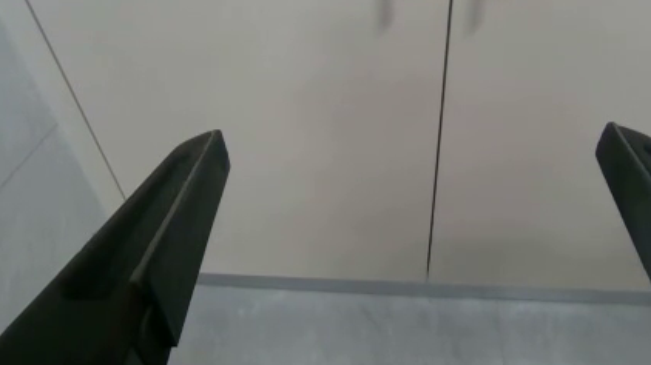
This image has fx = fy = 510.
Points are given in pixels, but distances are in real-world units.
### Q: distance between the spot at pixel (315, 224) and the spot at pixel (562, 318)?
Just about 40.0 centimetres.

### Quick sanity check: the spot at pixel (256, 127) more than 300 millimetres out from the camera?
yes

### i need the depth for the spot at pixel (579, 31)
Roughly 38.8 centimetres.

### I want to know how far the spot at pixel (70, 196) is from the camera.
The spot at pixel (70, 196) sits about 57.8 centimetres away.

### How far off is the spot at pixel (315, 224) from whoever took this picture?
Estimated at 60.7 centimetres.

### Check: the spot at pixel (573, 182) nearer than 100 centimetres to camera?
yes

